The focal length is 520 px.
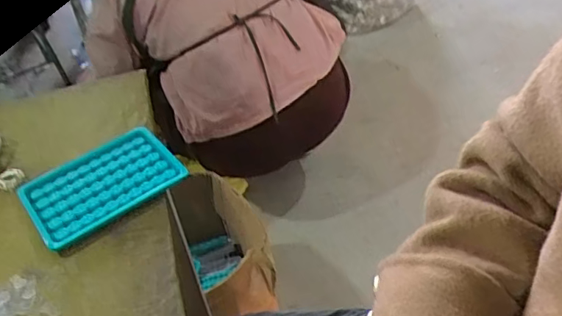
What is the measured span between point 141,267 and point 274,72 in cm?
71.5

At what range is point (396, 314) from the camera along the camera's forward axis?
0.26m

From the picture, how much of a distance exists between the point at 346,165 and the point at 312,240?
0.28 meters

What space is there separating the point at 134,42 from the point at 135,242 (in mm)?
752

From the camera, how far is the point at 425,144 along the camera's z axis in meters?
1.56

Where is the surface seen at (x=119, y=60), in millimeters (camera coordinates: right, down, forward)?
(-351, -212, 1139)

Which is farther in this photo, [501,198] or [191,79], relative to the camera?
[191,79]

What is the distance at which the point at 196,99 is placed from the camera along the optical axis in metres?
1.07

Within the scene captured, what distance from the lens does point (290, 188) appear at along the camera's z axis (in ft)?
4.71

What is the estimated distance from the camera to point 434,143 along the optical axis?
5.157ft

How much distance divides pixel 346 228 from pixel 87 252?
0.98 meters

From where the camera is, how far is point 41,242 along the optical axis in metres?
0.42

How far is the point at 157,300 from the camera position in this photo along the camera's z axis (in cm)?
38.2

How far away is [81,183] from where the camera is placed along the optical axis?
18.48 inches

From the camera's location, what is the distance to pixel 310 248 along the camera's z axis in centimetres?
130.3

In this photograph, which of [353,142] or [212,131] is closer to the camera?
[212,131]

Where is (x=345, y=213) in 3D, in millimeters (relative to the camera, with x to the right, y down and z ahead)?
(168, 145, 1365)

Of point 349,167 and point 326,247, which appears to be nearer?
point 326,247

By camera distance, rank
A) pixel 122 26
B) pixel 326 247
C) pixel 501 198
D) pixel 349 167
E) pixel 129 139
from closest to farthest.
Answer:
pixel 501 198, pixel 129 139, pixel 122 26, pixel 326 247, pixel 349 167

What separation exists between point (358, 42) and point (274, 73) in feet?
3.04

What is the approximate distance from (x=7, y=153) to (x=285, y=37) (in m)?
0.66

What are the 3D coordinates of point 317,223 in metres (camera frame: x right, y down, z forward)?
(0.092, 0.164, 1.324)

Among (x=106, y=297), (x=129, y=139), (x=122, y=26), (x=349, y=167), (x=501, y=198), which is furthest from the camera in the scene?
(x=349, y=167)
